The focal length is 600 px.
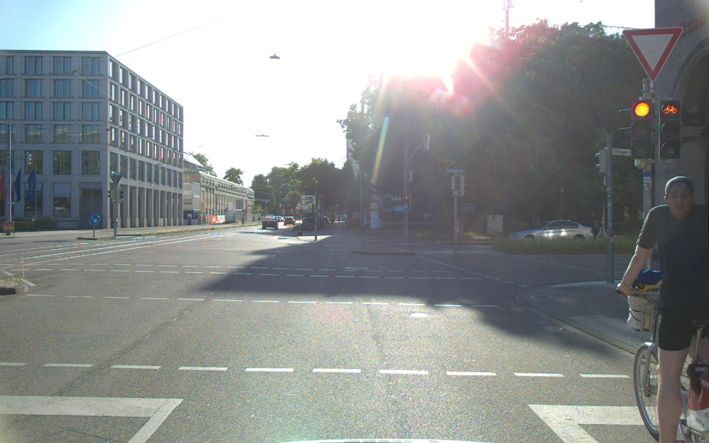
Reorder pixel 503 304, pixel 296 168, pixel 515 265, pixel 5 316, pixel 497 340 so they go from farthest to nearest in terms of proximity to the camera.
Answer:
pixel 296 168 > pixel 515 265 > pixel 503 304 > pixel 5 316 > pixel 497 340

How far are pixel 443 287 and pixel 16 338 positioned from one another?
9.13 meters

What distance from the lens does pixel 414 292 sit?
42.9 feet

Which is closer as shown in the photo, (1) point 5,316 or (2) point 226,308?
(1) point 5,316

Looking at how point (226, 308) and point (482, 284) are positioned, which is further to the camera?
point (482, 284)

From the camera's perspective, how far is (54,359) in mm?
6518

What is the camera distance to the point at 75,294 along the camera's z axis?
1171 cm

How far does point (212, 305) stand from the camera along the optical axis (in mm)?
10602

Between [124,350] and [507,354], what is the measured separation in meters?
4.55

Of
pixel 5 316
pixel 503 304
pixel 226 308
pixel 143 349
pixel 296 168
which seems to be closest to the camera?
pixel 143 349

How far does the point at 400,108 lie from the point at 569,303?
36672 millimetres

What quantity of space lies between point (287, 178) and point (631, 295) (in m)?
75.8

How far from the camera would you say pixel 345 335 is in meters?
8.24

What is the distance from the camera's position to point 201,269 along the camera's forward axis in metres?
17.3

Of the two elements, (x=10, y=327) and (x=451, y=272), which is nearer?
(x=10, y=327)

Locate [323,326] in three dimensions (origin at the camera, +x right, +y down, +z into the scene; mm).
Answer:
(-540, 1522, 8727)

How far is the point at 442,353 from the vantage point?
7082mm

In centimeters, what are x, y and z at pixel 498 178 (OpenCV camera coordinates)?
(1067, -292, 4615)

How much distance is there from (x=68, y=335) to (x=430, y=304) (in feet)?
20.6

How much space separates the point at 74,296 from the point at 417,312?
6.47 meters

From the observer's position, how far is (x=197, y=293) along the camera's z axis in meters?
12.1

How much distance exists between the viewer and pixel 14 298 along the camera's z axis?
35.7 ft

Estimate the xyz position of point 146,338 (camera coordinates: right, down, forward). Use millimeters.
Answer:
(-2728, 1469, 7611)
